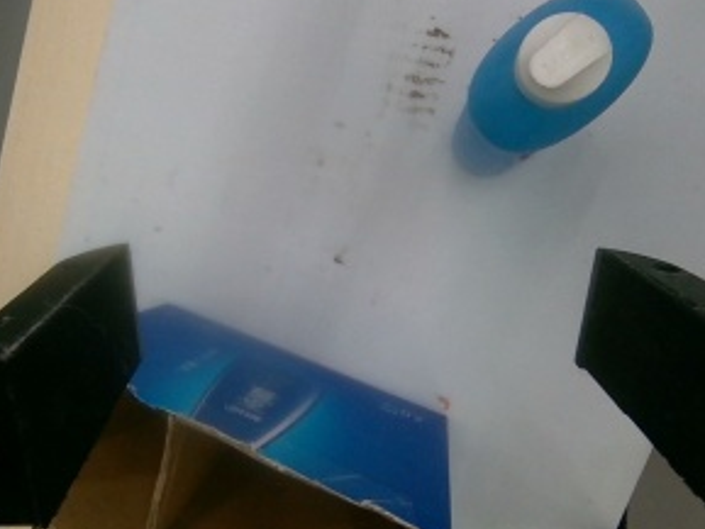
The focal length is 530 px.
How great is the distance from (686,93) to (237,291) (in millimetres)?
349

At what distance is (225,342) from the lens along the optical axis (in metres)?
0.399

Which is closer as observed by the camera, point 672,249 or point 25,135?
point 672,249

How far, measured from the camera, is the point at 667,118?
0.371 meters

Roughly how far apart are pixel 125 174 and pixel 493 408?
13.80 inches

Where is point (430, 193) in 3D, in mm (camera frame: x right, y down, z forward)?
(56, -53, 398)

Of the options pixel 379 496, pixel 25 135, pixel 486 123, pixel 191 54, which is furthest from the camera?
pixel 25 135

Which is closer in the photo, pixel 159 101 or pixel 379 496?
pixel 379 496

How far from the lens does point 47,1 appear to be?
431 millimetres

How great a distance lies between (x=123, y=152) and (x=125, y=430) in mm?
226

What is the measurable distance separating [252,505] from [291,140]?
0.896 ft

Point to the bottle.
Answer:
(554, 74)

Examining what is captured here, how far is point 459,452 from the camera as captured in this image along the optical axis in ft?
1.367

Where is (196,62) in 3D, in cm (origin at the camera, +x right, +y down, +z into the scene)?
(-12.6, -16.3, 41.2)

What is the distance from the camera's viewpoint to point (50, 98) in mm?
438

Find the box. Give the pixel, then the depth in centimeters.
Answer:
(276, 461), 26.9 centimeters

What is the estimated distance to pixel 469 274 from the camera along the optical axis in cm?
40.1

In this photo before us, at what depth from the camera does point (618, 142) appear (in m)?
0.377

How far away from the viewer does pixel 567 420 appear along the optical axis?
0.403 m
